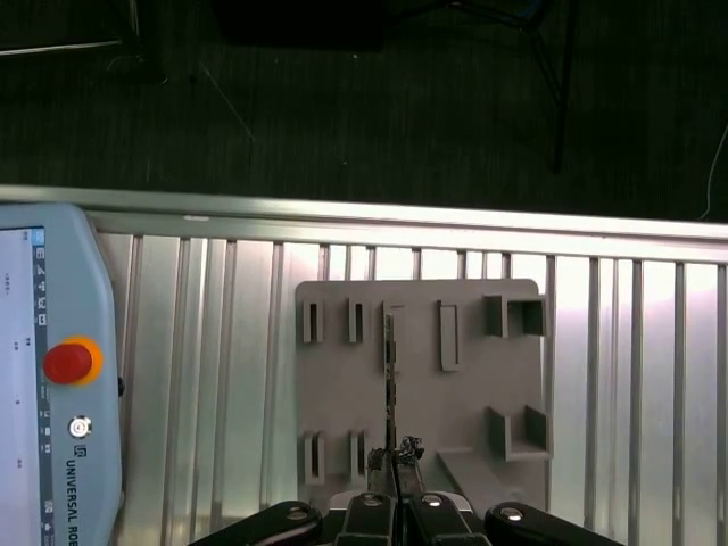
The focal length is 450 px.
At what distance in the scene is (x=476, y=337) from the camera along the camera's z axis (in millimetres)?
380

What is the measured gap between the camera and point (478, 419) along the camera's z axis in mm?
376

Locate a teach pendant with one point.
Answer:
(57, 398)

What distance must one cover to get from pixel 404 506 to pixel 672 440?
38.1cm

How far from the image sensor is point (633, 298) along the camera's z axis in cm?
39.5

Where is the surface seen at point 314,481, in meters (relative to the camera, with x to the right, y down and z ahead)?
(-0.038, 0.158, 0.347)

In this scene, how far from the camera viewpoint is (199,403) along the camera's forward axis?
1.223ft

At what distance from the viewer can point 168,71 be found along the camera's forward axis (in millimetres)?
1174

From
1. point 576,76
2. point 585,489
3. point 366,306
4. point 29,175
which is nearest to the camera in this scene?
point 366,306

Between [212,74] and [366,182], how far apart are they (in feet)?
1.637

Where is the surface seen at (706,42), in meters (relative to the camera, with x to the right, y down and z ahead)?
(0.973, -0.666, 1.265)

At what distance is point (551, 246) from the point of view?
393 millimetres

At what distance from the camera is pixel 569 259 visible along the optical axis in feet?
1.292

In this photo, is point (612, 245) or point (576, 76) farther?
point (576, 76)

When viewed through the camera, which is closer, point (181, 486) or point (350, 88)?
point (181, 486)

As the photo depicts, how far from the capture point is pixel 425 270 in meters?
0.386

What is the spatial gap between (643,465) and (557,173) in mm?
974

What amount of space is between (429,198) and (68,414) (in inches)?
38.81
